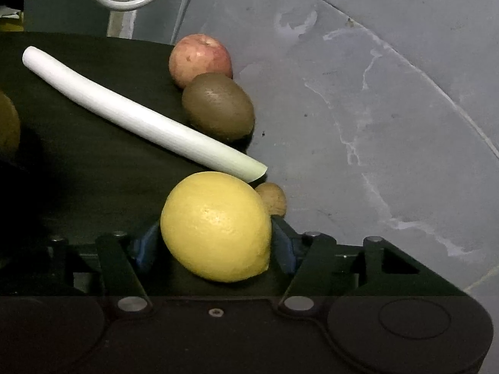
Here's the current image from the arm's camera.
* **width of the lemon (m):** 0.052
* **the lemon depth (m):** 0.115
